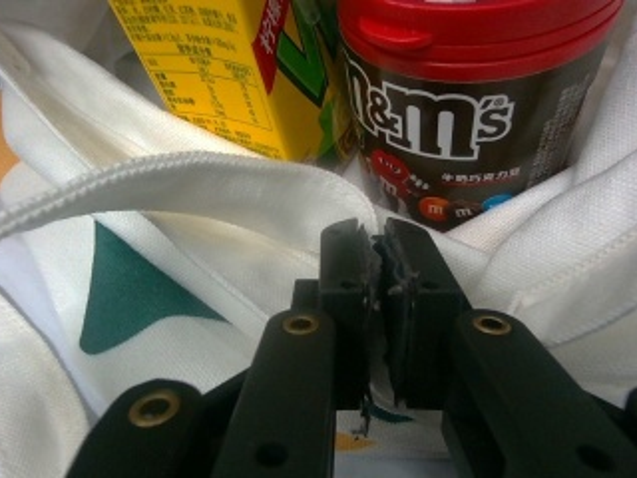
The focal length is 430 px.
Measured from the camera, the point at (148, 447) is 5.2 cm away.
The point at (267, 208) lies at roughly 9.2 cm from the camera.
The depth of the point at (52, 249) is 14.6 cm.
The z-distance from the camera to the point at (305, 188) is 9.3 cm.
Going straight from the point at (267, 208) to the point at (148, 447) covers 5.2 cm.
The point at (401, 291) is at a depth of 7.7 cm.
